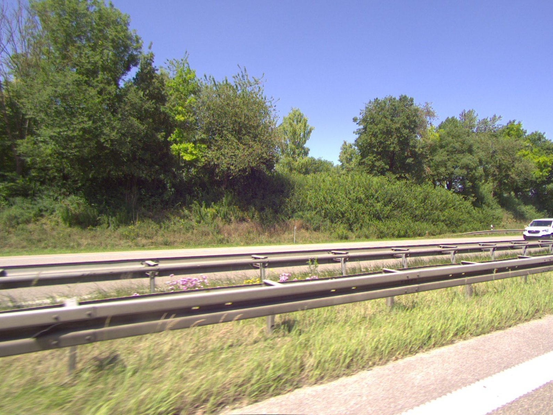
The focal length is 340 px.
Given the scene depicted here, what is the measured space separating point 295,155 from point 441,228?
27216mm

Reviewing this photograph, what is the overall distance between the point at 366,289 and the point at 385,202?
35.8 meters

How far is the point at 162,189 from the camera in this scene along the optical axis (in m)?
28.7

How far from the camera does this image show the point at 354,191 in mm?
37777

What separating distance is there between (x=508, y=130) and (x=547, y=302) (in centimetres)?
6465

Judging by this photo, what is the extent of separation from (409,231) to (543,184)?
3597cm

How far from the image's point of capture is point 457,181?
48.4m

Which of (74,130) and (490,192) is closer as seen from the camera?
(74,130)

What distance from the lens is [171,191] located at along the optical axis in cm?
2894

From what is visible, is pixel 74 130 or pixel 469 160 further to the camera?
pixel 469 160

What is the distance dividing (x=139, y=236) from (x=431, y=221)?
32.9 meters

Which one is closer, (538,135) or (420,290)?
(420,290)

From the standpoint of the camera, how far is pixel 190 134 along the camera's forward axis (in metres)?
39.9

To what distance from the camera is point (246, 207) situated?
32.0 m

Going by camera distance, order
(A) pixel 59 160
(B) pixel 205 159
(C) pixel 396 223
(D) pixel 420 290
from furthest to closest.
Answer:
(C) pixel 396 223 > (B) pixel 205 159 > (A) pixel 59 160 > (D) pixel 420 290

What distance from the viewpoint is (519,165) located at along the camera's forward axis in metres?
51.0

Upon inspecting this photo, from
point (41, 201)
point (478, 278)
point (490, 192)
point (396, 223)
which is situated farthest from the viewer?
point (490, 192)

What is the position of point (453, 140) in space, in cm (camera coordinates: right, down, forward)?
(2693, -969, 5227)

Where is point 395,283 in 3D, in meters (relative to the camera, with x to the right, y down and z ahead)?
(1.61, 0.99, 4.65)

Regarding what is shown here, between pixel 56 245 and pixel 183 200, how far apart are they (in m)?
10.8

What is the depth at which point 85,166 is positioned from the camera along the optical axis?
85.0 ft

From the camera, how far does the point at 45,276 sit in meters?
4.50

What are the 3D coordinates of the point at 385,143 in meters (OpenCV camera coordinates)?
(14.37, -8.13, 45.12)
